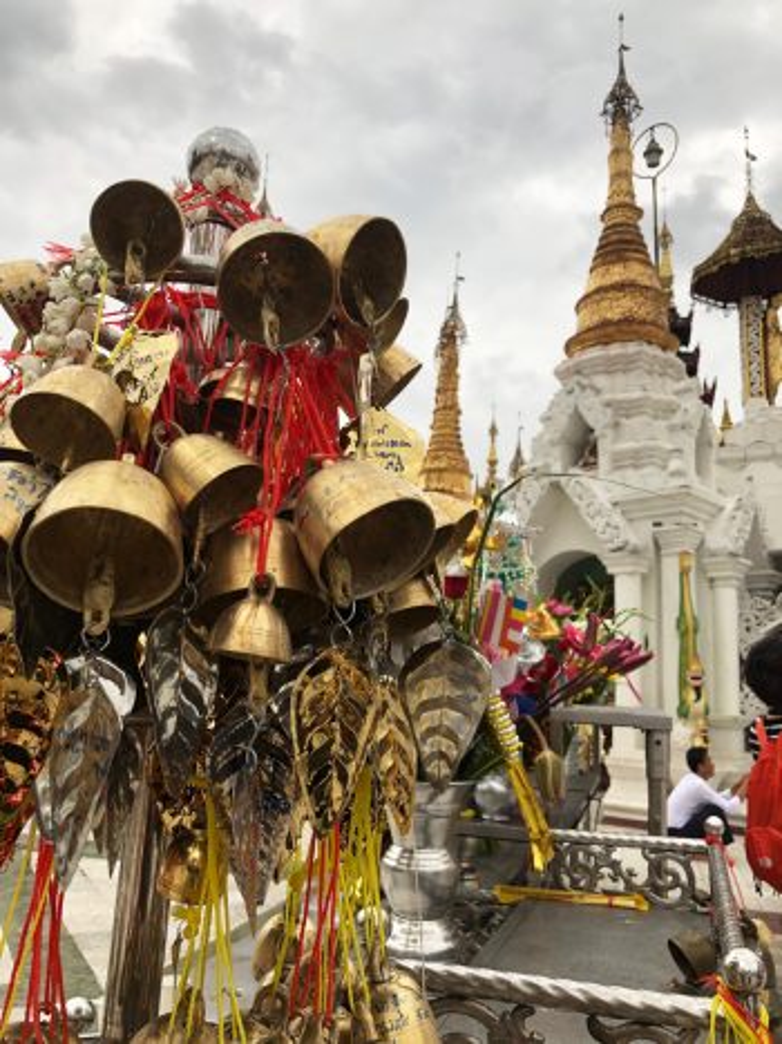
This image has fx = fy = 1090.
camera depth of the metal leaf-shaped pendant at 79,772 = 472 millimetres.
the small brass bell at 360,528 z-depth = 515 millimetres.
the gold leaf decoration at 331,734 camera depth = 494 millimetres.
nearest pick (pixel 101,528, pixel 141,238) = Pixel 101,528.
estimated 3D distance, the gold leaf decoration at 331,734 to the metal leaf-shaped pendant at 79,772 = 111 millimetres.
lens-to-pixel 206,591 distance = 521 millimetres.
